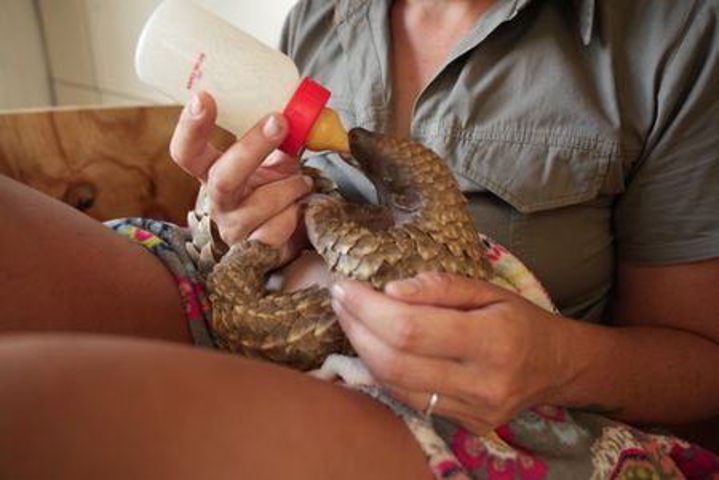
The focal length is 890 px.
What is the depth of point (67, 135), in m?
0.92
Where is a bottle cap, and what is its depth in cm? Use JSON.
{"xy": [302, 114], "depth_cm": 59.4}
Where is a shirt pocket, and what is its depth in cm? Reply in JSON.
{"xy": [542, 170], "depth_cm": 70.0}
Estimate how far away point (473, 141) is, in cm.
72.2
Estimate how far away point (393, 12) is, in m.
0.83
